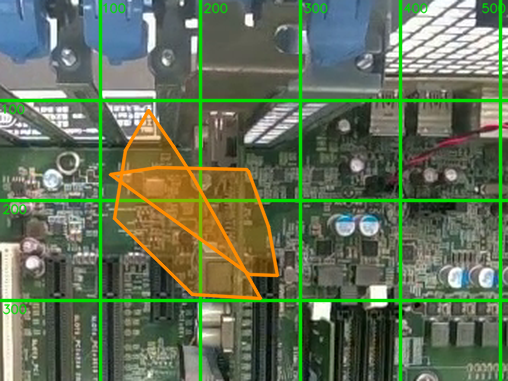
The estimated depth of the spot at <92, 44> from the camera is 4.2 inches.
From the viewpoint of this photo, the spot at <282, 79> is 4.7 inches away.
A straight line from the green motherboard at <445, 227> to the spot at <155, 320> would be 4.8 inches long.
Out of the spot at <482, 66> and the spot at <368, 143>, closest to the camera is the spot at <482, 66>.
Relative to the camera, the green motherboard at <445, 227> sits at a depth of 9.5 inches.
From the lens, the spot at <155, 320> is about 8.7 inches away.
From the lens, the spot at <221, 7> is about 4.4 inches away.
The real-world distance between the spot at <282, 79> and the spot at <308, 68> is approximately 0.3 inches.
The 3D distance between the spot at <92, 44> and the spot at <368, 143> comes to 5.8 inches.
